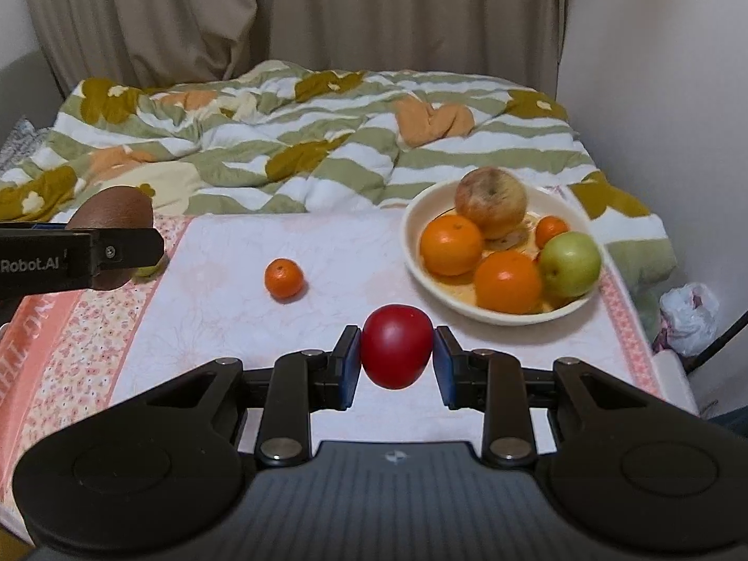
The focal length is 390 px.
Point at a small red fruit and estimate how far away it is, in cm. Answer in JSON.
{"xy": [396, 352], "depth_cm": 13.0}
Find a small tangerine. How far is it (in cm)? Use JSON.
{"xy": [283, 278], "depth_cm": 33.7}
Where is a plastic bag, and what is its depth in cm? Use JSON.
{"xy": [691, 310], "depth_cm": 62.9}
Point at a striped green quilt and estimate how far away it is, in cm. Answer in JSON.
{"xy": [310, 150], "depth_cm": 83.3}
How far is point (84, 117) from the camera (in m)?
0.892
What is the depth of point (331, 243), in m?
0.404
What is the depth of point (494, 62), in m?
1.418
